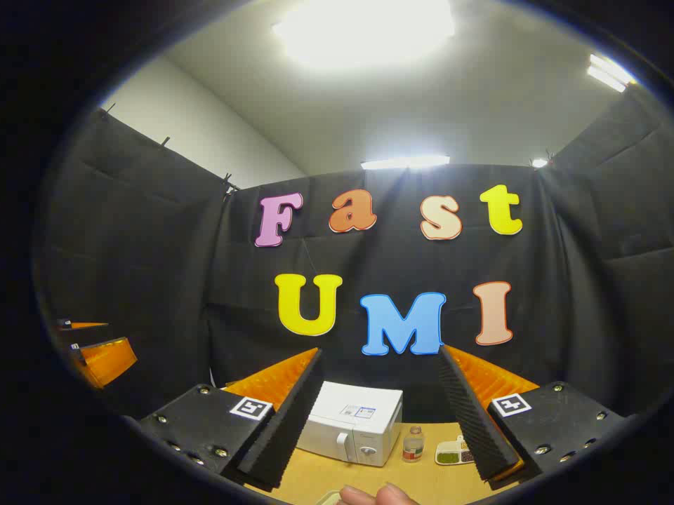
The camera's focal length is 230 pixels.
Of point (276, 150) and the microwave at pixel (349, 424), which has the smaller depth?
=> microwave at pixel (349, 424)
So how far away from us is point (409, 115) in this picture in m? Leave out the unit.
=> 1.92
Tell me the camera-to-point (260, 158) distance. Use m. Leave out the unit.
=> 2.61
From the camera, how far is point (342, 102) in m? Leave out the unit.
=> 1.92
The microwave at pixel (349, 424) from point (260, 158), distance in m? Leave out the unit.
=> 3.07
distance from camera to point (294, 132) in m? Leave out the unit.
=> 2.53
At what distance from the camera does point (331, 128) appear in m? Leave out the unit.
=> 2.37
